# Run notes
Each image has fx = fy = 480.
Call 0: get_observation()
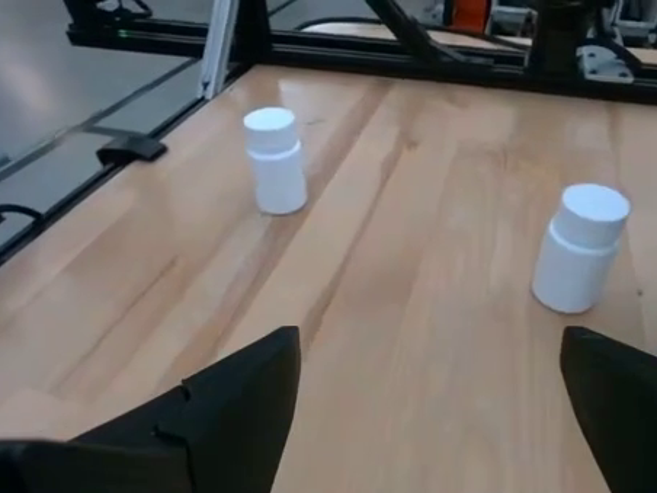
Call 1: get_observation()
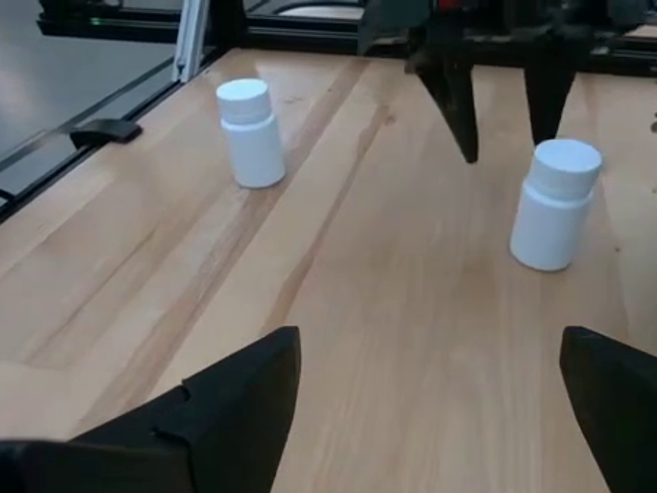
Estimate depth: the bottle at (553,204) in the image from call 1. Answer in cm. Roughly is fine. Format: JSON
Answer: {"result_cm": 26}
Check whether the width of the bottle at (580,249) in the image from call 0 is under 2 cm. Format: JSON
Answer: {"result": false}
